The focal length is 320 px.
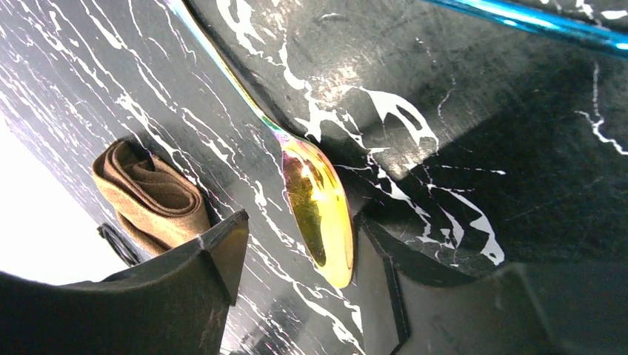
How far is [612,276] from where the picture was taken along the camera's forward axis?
33 mm

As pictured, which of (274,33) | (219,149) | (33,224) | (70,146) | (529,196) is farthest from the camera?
(33,224)

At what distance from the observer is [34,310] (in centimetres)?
4.0

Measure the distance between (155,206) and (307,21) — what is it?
0.625 feet

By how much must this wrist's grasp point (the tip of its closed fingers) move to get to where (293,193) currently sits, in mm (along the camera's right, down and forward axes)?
(-2, -12, 4)

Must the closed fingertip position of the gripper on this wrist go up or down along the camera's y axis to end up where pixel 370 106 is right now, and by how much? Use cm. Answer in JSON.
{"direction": "up", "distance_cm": 4.4}

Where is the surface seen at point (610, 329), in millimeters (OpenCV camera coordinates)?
(28, 14, 30)

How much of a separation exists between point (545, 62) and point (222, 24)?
11.5 cm

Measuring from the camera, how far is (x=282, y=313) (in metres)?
0.30

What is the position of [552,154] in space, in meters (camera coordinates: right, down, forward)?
(0.064, -0.007, 0.085)

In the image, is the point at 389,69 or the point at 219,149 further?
the point at 219,149

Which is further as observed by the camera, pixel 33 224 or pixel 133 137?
pixel 33 224

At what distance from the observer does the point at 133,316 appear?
5.6 centimetres

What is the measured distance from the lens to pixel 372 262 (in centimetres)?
10.2

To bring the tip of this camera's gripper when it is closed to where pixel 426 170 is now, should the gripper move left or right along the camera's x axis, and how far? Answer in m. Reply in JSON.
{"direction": "right", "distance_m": 0.047}

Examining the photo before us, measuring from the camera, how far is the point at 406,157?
0.12 metres

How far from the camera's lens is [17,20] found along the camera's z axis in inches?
11.15

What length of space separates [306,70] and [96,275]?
87.8 centimetres

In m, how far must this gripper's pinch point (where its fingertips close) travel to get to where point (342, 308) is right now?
0.10

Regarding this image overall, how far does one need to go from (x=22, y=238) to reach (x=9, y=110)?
0.31 metres

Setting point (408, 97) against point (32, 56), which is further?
point (32, 56)

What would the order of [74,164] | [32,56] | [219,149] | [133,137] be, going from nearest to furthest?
[219,149] → [133,137] → [32,56] → [74,164]

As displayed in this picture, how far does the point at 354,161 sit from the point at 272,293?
201 millimetres

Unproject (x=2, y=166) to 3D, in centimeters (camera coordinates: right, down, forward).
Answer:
(-74.0, -3.5, 75.4)

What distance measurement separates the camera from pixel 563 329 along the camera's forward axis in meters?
0.03

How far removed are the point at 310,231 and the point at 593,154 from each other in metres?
0.11

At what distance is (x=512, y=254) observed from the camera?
111 millimetres
